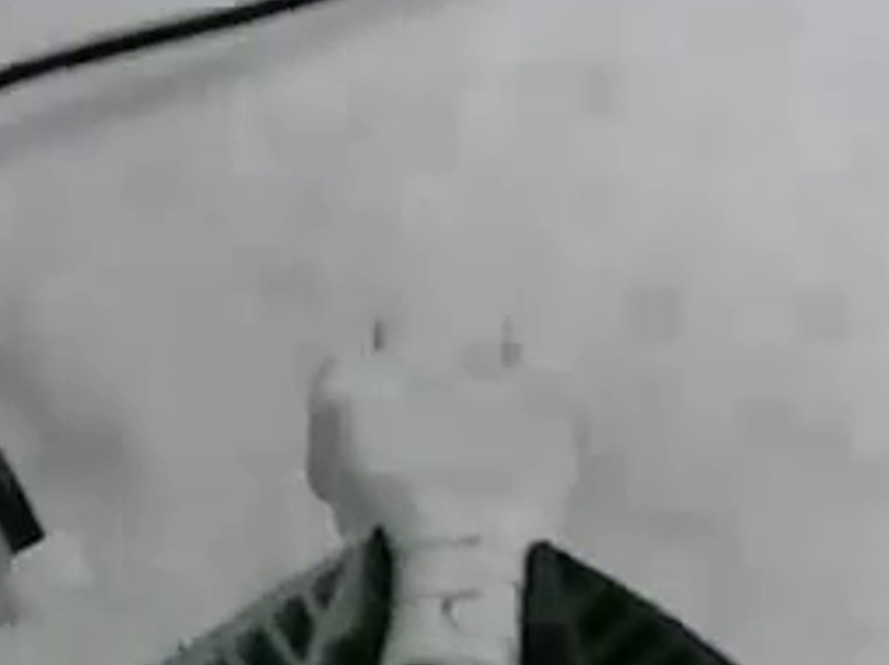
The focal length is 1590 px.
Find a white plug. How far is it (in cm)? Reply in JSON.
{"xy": [439, 453], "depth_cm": 13.5}
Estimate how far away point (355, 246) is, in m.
0.229
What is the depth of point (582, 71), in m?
0.236
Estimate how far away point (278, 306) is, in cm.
22.7
